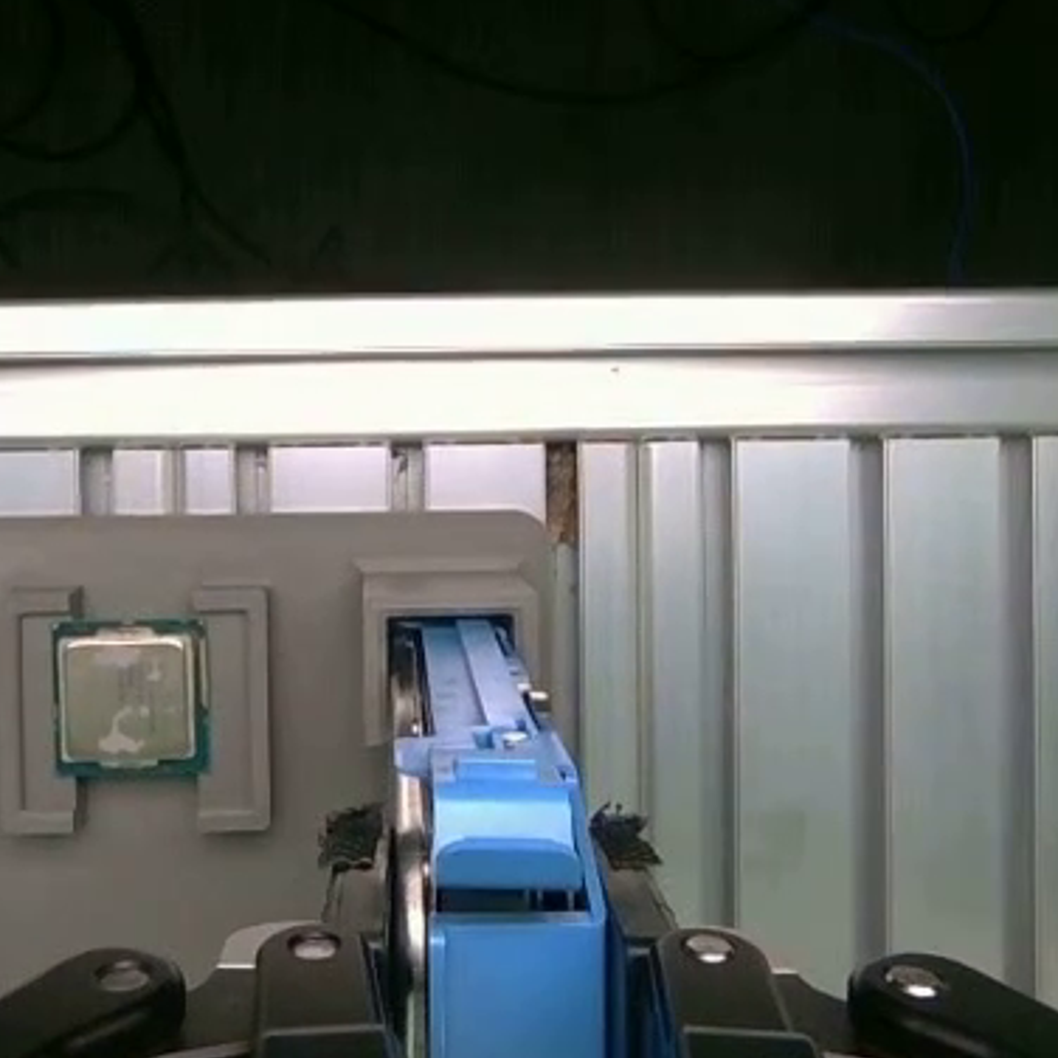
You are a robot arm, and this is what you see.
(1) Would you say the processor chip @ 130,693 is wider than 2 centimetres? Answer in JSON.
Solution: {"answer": true}
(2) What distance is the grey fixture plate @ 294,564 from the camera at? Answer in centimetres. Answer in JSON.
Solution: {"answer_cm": 27.8}
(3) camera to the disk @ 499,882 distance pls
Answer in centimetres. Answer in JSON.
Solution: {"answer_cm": 13.2}
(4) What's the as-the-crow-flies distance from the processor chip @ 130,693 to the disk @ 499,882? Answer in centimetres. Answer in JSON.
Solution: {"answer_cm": 15.5}
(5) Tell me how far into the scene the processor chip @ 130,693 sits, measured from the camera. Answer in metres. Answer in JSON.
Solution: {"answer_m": 0.266}
